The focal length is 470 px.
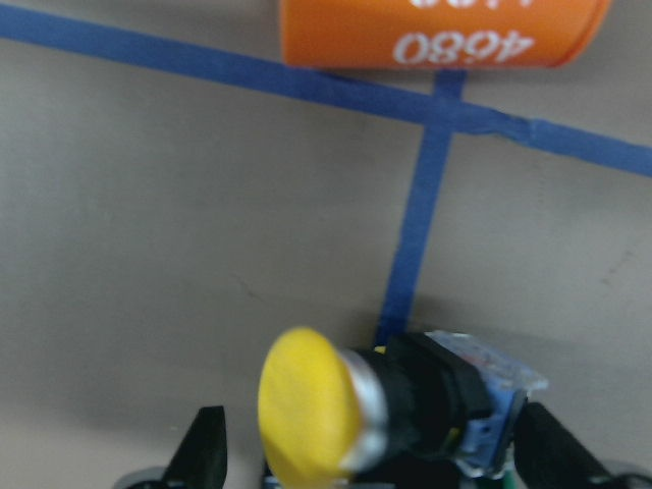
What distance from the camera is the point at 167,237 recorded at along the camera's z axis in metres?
0.15

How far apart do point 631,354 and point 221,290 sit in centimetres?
15.1

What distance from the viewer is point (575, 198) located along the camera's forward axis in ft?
0.54

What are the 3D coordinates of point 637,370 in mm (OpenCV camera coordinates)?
(115, 46, 175)

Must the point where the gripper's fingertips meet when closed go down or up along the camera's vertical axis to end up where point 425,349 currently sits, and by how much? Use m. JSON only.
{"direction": "up", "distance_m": 0.028}

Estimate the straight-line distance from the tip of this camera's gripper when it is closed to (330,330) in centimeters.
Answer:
3.1

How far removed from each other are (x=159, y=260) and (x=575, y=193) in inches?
5.67

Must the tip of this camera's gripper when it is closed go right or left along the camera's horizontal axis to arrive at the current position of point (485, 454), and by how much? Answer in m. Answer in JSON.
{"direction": "right", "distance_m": 0.030}

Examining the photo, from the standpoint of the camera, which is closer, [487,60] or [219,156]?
[487,60]

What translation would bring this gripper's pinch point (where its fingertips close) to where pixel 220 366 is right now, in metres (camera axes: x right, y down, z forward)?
(-0.049, -0.017, 0.000)

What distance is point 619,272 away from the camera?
6.70 inches

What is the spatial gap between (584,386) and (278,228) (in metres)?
0.13

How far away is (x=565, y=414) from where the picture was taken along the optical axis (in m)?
0.17

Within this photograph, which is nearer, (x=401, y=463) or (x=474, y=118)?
(x=401, y=463)

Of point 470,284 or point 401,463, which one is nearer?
point 401,463

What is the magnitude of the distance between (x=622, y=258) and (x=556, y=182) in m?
0.04

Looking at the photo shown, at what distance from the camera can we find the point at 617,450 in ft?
0.58

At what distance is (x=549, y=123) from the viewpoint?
16.2 centimetres

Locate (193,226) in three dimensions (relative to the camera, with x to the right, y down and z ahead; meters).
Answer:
(-0.044, -0.006, 0.155)

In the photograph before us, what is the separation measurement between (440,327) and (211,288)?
0.08 meters

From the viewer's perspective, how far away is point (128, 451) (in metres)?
0.16

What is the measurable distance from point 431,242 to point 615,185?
6.9cm

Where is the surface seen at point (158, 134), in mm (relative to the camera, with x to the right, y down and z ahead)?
(-54, -36, 151)

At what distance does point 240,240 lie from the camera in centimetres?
15.7

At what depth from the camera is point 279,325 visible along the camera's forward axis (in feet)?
0.53
